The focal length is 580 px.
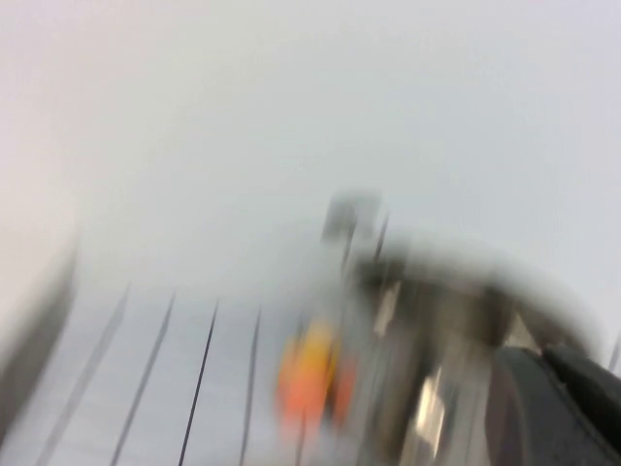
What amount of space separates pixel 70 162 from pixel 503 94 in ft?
1.55

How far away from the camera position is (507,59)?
62.1cm

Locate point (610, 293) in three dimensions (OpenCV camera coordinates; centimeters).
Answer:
(37.0, 6.4, 72.0)

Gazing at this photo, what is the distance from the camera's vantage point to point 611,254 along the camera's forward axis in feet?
2.31

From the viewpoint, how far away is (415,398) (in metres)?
0.48

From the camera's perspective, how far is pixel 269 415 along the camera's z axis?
1.800 ft

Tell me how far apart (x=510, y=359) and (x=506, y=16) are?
0.58 m

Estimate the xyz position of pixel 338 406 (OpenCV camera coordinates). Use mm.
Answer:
(29, 153, 542)

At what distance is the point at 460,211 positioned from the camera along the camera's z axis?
26.71 inches

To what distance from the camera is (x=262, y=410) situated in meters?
0.55

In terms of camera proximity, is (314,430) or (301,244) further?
(301,244)

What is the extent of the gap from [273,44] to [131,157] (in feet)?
0.64

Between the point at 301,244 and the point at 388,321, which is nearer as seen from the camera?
the point at 388,321

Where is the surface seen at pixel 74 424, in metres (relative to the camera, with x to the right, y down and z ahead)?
(-0.188, 0.149, 0.477)

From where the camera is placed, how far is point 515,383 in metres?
0.10

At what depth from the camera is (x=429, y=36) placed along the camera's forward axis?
609 millimetres

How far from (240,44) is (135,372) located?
342 mm

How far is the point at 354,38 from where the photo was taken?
1.988ft

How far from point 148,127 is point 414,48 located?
29.3cm

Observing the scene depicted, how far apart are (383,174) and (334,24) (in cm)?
16.8

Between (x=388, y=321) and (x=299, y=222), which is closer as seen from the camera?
(x=388, y=321)
